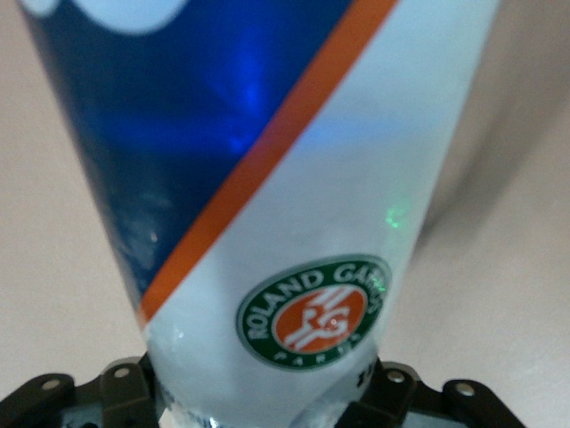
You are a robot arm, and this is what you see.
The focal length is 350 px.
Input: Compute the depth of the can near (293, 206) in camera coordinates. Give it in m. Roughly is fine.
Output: 0.06 m
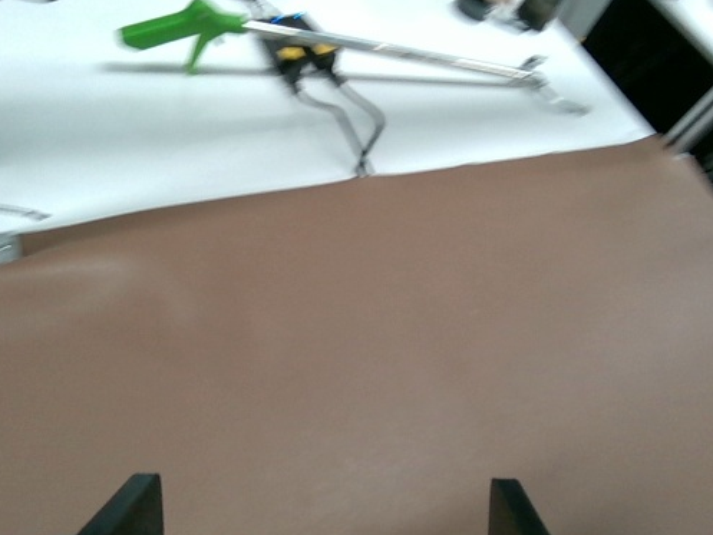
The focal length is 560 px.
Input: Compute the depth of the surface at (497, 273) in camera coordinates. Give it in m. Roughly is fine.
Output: 0.78 m
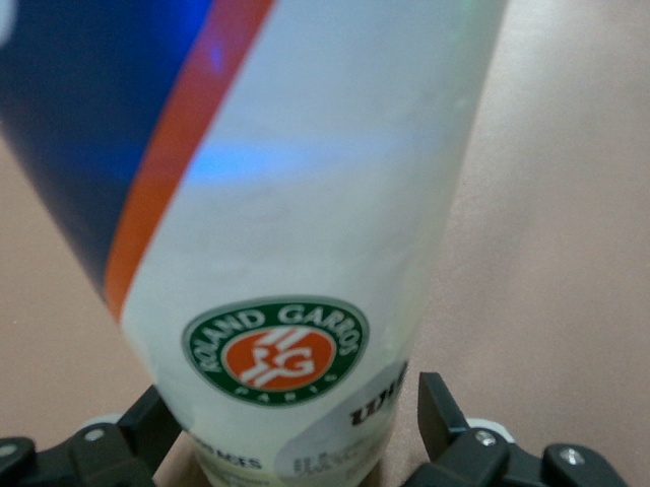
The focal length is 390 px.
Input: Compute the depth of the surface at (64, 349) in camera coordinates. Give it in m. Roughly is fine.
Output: 0.19 m
